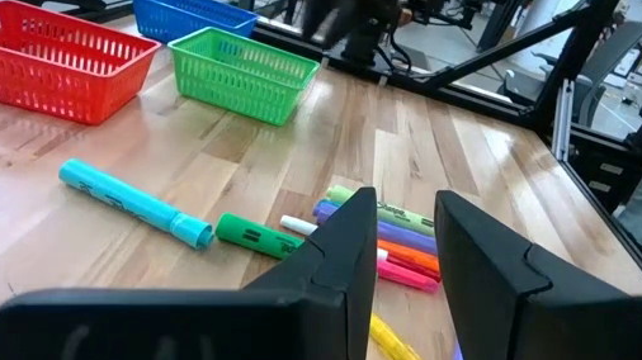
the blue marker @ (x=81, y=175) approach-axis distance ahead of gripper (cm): 17.5
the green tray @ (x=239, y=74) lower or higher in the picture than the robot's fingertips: higher
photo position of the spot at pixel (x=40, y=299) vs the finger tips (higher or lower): lower
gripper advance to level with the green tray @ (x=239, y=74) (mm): 352
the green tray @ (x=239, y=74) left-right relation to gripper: left
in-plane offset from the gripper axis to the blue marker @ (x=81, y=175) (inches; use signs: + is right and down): [-8.9, 2.8]
